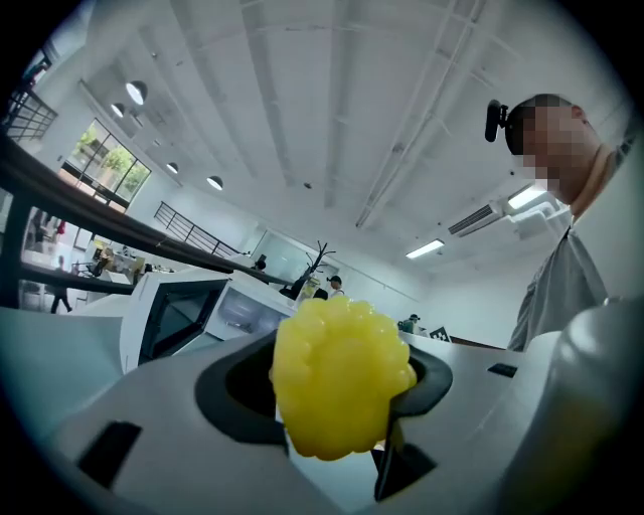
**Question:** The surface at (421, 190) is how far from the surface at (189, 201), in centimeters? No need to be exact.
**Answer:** 725 centimeters

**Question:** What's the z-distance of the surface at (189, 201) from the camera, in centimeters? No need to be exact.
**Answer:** 452 centimeters

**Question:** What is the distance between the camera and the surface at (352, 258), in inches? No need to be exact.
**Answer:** 173 inches

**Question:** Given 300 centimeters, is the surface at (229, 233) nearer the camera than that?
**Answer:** no

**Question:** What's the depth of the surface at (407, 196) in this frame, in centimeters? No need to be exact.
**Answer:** 264 centimeters

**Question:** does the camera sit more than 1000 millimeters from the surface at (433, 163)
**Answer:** yes

